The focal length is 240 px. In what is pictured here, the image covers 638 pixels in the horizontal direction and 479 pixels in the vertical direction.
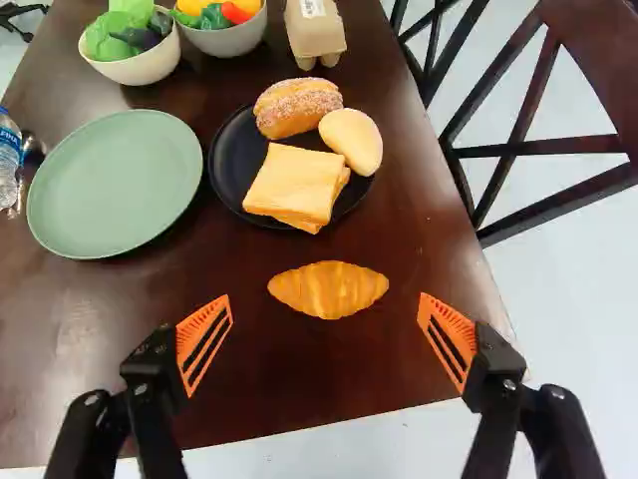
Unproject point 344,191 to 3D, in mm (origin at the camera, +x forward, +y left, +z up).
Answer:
(345, -23, 83)

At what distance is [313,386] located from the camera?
0.269 metres

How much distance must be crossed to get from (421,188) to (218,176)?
0.989 ft

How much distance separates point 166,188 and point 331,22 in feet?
1.252

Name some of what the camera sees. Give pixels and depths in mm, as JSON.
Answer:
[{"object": "wooden table", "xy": [300, 400], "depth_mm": 264}, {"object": "croissant", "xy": [329, 289], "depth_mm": 262}]

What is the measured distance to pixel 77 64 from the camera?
0.448 m

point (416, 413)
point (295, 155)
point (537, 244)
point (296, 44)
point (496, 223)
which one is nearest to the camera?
point (295, 155)

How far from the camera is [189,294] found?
0.992ft

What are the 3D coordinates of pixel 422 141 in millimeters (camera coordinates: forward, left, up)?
(389, -153, 176)

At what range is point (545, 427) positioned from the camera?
9.4 cm

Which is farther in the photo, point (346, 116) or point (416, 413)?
point (416, 413)

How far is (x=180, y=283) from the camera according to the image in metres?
0.307

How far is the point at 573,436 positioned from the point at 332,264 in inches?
8.64

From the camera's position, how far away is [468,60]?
5.133 feet

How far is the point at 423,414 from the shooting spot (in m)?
0.915

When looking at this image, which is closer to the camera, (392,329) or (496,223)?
(392,329)

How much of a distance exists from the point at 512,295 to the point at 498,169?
30.56 inches

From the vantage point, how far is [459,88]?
1.473 metres
